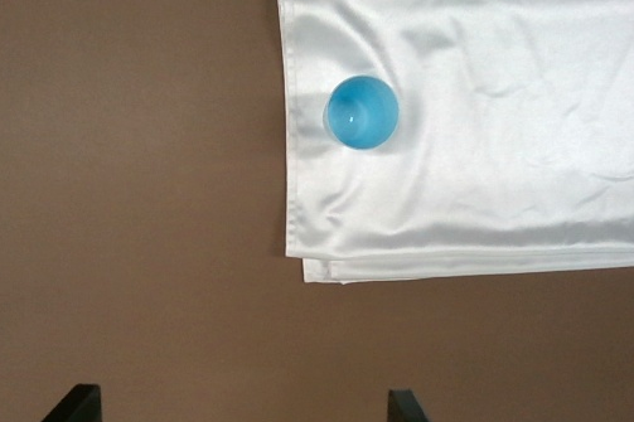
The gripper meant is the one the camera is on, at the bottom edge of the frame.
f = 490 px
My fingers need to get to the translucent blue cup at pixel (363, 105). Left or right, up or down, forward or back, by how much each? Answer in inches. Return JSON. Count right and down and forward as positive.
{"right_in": 3.8, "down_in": -6.1, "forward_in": 13.2}
